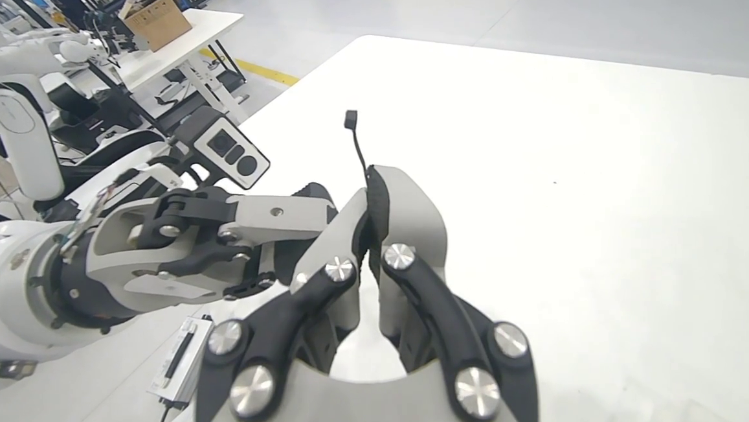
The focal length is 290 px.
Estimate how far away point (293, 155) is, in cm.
47.1
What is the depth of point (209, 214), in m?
0.14
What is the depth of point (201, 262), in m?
0.14
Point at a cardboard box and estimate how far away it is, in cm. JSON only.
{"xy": [153, 18], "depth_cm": 131.1}
